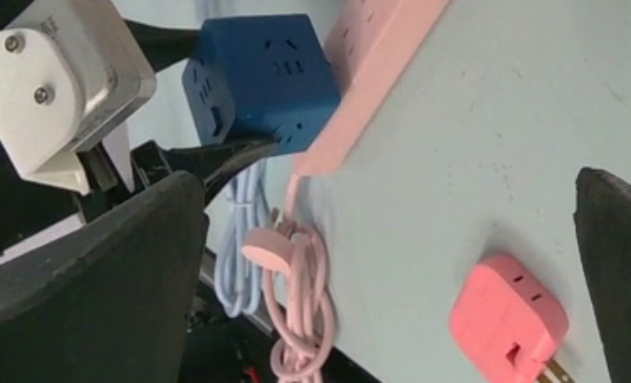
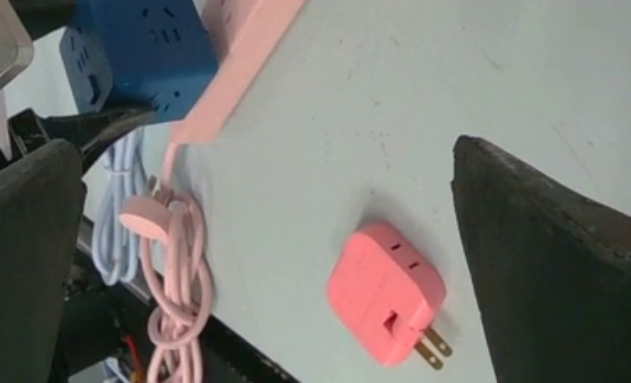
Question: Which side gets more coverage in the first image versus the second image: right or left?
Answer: left

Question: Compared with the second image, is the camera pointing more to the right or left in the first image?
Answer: left

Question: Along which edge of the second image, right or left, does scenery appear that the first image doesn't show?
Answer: right

